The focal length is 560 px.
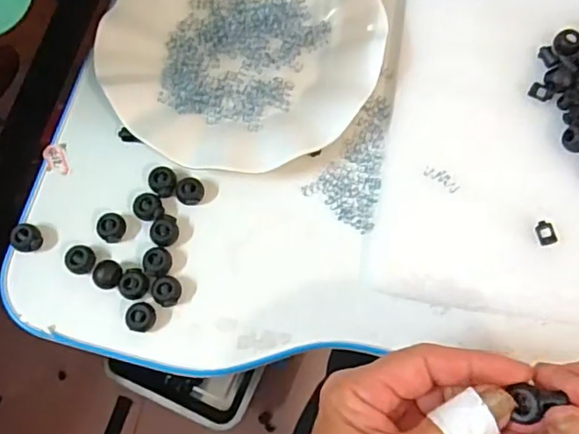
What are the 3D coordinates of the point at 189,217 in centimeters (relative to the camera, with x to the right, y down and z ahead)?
(-6.5, 0.1, 36.3)

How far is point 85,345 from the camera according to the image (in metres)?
0.34

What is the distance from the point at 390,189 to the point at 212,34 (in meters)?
0.17

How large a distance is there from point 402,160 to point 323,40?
10.0cm

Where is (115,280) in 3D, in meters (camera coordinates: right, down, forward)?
(-0.106, 0.038, 0.339)

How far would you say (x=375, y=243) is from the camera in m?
0.36

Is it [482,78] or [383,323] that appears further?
[482,78]

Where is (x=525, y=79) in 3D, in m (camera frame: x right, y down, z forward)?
(0.160, -0.094, 0.384)

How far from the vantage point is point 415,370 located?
0.861 feet

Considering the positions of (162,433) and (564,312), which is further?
(162,433)

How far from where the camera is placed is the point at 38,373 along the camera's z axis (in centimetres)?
100.6

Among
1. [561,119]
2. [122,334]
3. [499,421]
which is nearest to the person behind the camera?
[499,421]

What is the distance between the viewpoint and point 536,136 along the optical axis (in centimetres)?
37.2

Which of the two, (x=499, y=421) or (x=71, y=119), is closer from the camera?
(x=499, y=421)

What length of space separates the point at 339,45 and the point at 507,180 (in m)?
0.14

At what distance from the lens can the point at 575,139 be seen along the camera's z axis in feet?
1.18

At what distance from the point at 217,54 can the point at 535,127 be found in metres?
0.22

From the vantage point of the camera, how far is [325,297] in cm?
34.9

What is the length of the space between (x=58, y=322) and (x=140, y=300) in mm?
55

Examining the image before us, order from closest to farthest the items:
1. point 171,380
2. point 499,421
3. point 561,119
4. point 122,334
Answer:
point 499,421
point 122,334
point 561,119
point 171,380

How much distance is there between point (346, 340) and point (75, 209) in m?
0.19

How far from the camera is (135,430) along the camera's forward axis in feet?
3.07

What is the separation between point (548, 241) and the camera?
348 mm
